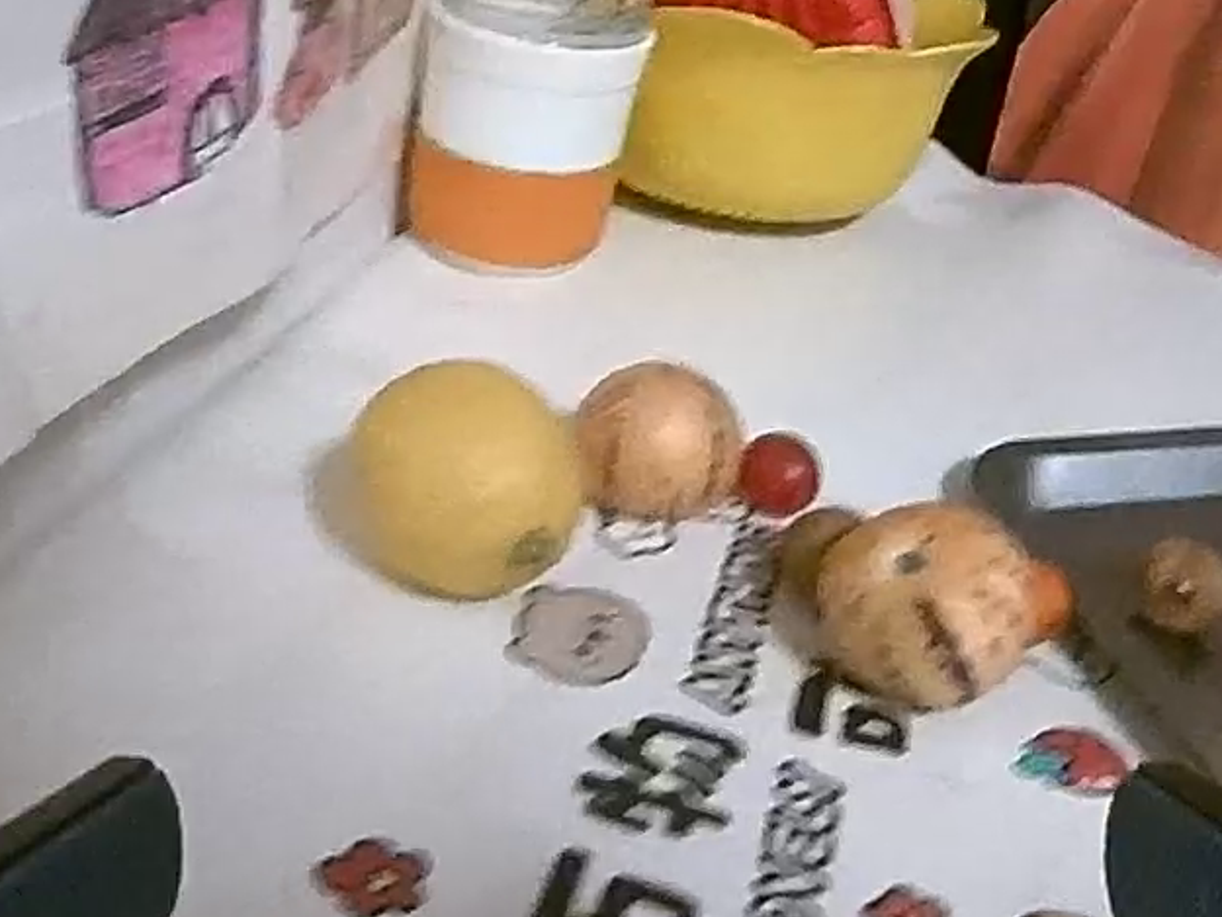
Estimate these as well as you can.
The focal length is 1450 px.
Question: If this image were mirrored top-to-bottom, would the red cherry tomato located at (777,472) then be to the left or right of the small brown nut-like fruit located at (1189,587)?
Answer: Left

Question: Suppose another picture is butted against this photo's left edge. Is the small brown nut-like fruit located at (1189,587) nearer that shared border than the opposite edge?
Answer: No

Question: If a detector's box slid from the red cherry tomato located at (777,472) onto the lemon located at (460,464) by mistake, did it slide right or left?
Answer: Left

